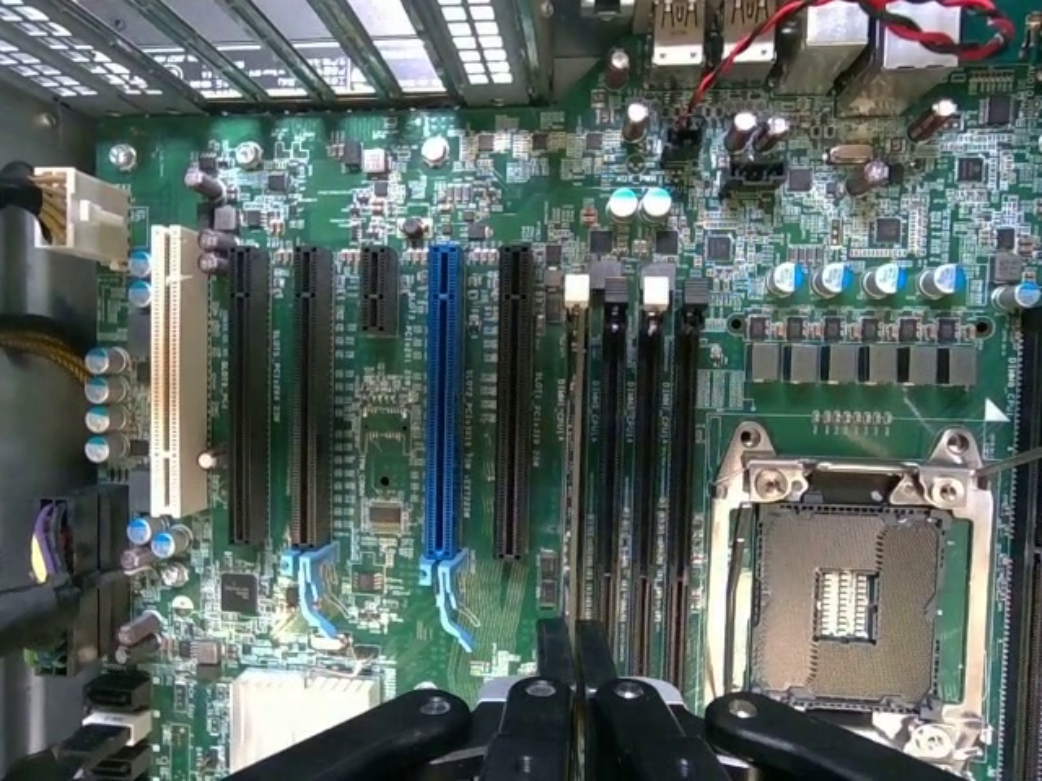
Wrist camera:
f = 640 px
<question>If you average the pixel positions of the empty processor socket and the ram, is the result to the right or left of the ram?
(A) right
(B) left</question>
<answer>A</answer>
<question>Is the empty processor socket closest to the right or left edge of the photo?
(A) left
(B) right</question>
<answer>B</answer>
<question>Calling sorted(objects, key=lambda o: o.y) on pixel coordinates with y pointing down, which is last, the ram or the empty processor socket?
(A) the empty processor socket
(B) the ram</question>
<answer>A</answer>
